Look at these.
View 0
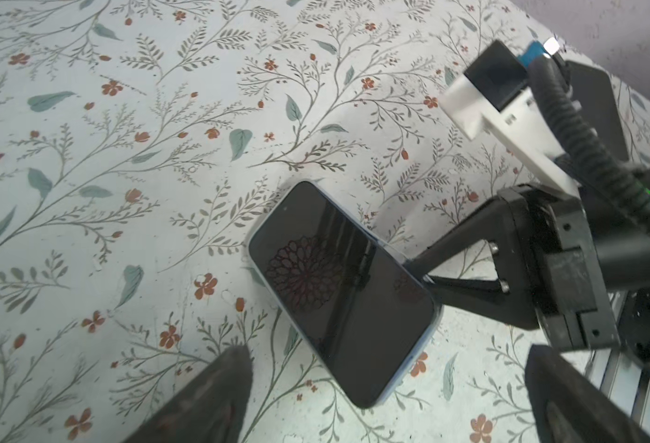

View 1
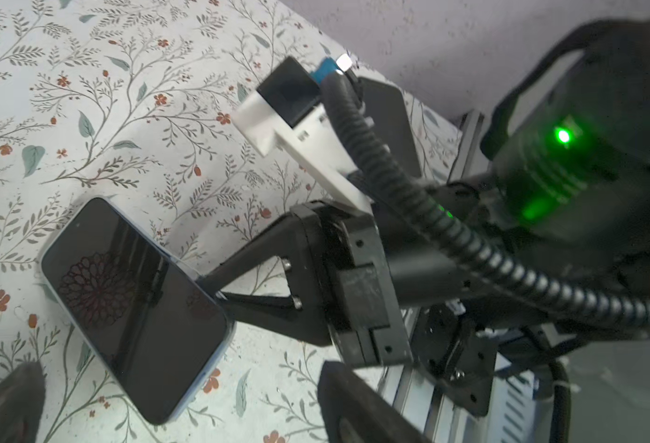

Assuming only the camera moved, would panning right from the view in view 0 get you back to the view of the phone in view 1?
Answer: yes
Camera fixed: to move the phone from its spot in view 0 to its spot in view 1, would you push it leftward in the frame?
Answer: yes
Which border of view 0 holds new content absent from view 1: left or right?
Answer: left
